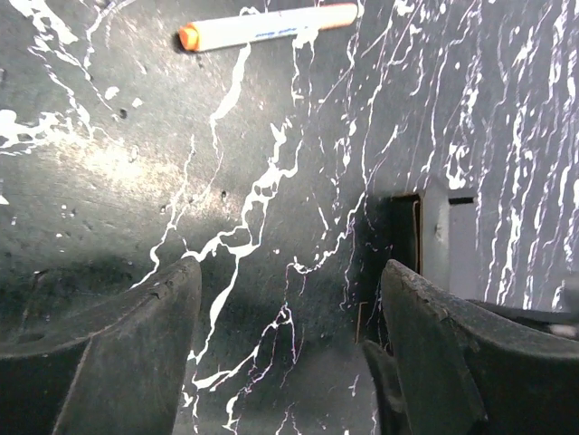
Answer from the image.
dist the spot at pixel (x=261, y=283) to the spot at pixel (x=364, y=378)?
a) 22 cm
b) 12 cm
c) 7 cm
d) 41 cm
b)
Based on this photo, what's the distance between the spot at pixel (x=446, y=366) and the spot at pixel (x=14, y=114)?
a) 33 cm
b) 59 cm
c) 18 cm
c)
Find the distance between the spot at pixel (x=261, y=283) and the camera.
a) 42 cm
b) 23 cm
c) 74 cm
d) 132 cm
b)
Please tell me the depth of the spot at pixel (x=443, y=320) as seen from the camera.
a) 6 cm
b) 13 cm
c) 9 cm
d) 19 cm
c)
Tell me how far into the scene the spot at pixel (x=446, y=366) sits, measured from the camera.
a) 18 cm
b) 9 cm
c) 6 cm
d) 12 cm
b)
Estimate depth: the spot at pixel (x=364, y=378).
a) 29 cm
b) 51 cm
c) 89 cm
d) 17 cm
a)
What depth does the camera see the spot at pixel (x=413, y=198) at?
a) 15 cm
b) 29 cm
b)
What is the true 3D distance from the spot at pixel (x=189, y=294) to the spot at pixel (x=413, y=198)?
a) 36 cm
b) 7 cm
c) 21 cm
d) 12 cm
c)
